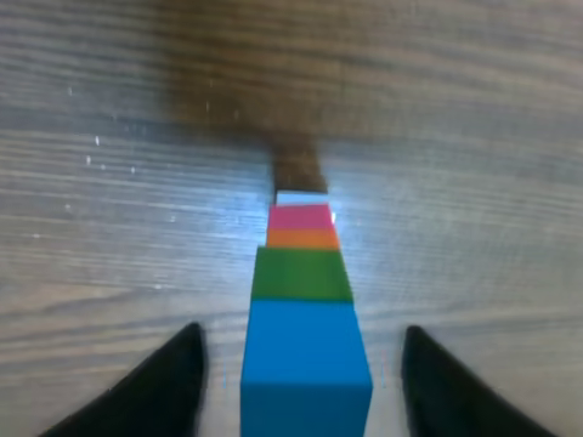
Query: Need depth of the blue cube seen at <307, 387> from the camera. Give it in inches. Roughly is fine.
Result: 3
